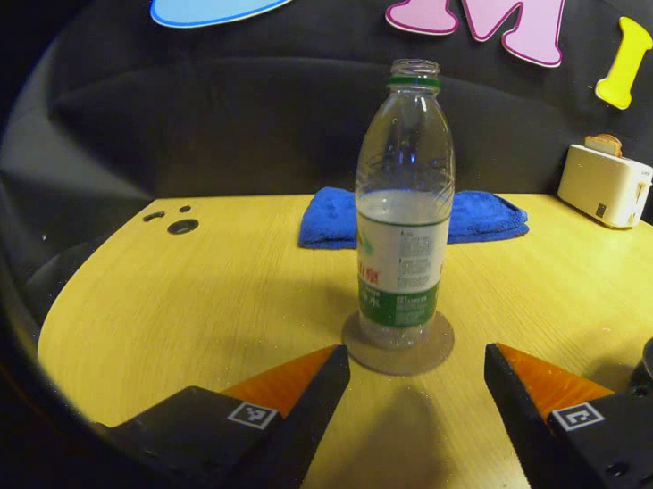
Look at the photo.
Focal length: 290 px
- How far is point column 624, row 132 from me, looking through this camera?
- The depth is 28.1 cm.
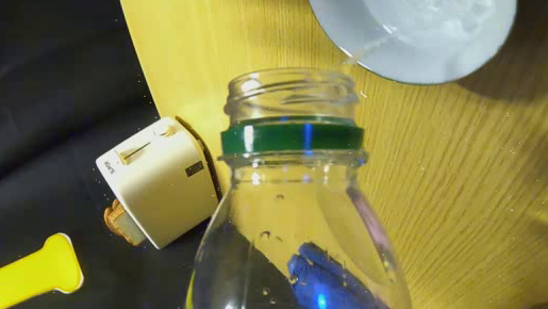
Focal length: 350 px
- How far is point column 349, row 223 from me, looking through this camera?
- The depth is 7.0 cm.
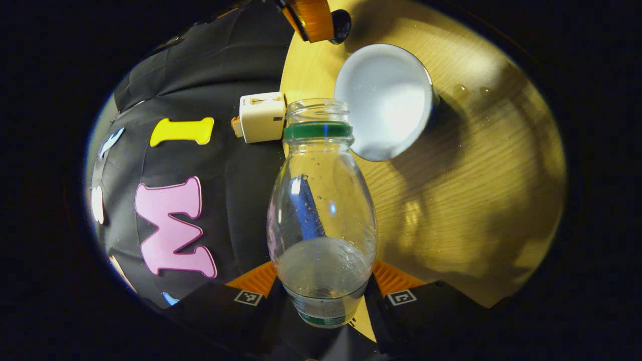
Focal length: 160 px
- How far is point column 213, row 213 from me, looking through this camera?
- The depth is 29.1 cm.
